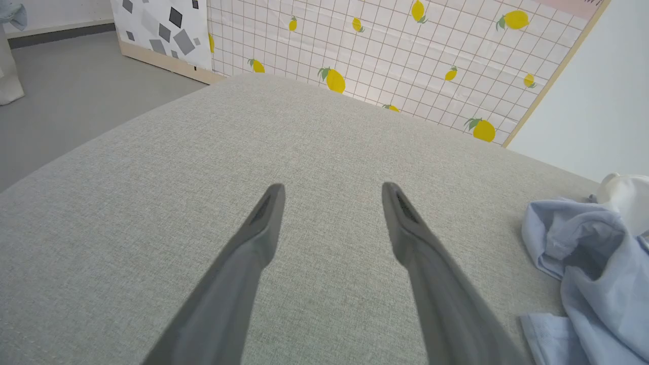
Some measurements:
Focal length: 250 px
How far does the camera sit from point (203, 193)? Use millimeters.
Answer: It's 227 mm away.
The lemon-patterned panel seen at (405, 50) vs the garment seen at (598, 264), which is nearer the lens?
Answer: The garment, it seems.
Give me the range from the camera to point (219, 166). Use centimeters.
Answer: Maybe 25.6 cm.
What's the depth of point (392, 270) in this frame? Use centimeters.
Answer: 20.1 cm.
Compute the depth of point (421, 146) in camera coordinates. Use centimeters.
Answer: Roughly 35.6 cm from the viewpoint.
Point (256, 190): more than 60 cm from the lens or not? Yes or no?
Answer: No.
